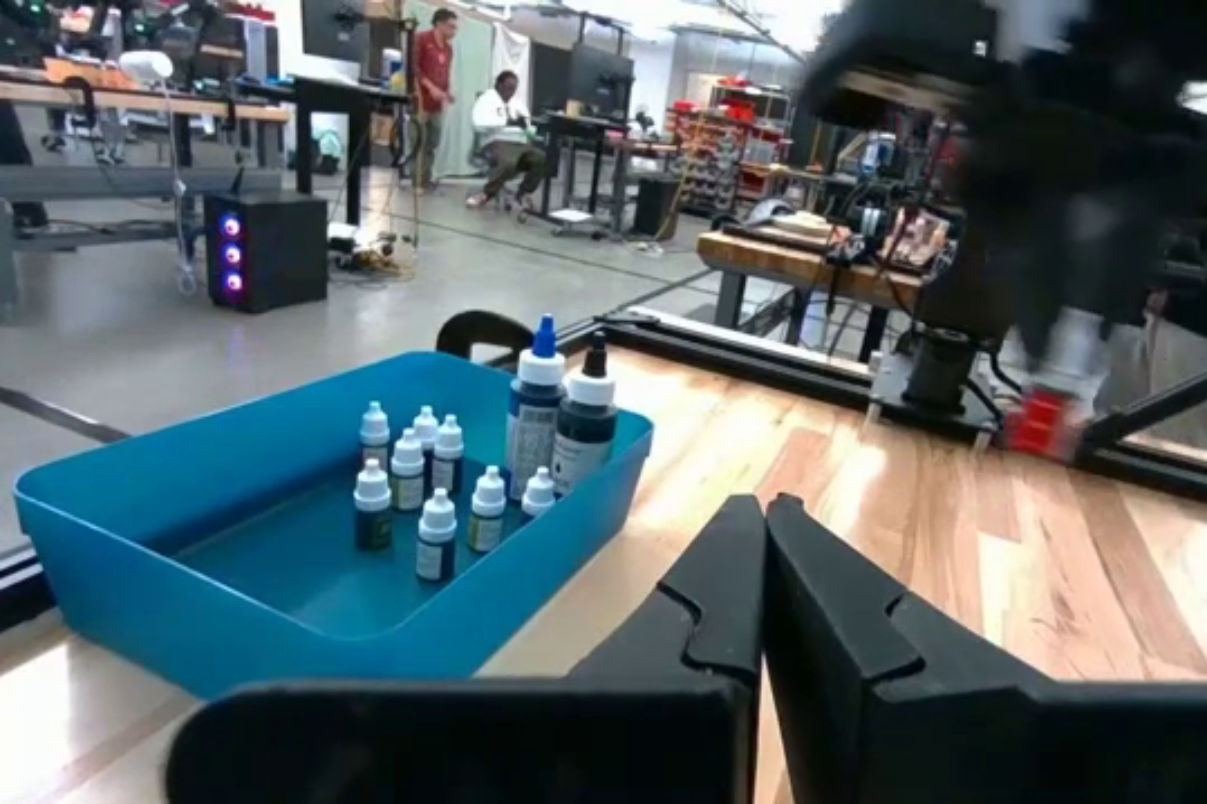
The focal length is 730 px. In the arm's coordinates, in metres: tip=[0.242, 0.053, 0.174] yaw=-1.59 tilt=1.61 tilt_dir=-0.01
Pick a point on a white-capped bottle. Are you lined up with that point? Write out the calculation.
White-capped bottle: pixel (437, 522)
Where the gripper would land if lowered vertically: below the image
Error right in the image ~ -0.127 m
Error up in the image ~ 0.241 m
Image right, in the arm's axes = (cos(yaw), sin(yaw)) = (cos(-1.59), sin(-1.59)) = (-0.019, -1.000)
Image up, in the arm's axes = (-sin(yaw), cos(yaw)) = (1.000, -0.019)
Move = error right * image right + error up * image up = -0.127 * (-0.019, -1.000) + 0.241 * (1.000, -0.019) = (0.243, 0.122) m
Goal = tip + move = (0.242, 0.053) + (0.243, 0.122) = (0.485, 0.175) m
Length of the move = sqrt(0.243**2 + 0.122**2) = 0.272 m
Lined up (within 0.02 m)? 0.272 >= 0.02, so no
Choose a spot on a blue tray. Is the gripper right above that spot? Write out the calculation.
Blue tray: pixel (274, 585)
Where the gripper would land if lowered vertically: below the image
Error right in the image ~ -0.196 m
Error up in the image ~ 0.213 m
Image right, in the arm's axes = (cos(yaw), sin(yaw)) = (cos(-1.59), sin(-1.59)) = (-0.019, -1.000)
Image up, in the arm's axes = (-sin(yaw), cos(yaw)) = (1.000, -0.019)
Move = error right * image right + error up * image up = -0.196 * (-0.019, -1.000) + 0.213 * (1.000, -0.019) = (0.217, 0.192) m
Goal = tip + move = (0.242, 0.053) + (0.217, 0.192) = (0.459, 0.245) m
Length of the move = sqrt(0.217**2 + 0.192**2) = 0.290 m
Lined up (within 0.02 m)? 0.290 >= 0.02, so no
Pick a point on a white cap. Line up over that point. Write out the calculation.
White cap: pixel (543, 484)
Where the gripper would land if lowered vertically: below the image
Error right in the image ~ -0.084 m
Error up in the image ~ 0.293 m
Image right, in the arm's axes = (cos(yaw), sin(yaw)) = (cos(-1.59), sin(-1.59)) = (-0.019, -1.000)
Image up, in the arm's axes = (-sin(yaw), cos(yaw)) = (1.000, -0.019)
Move = error right * image right + error up * image up = -0.084 * (-0.019, -1.000) + 0.293 * (1.000, -0.019) = (0.295, 0.078) m
Goal = tip + move = (0.242, 0.053) + (0.295, 0.078) = (0.537, 0.131) m
Length of the move = sqrt(0.295**2 + 0.078**2) = 0.305 m
Already lined up (within 0.02 m)? 0.305 >= 0.02, so no
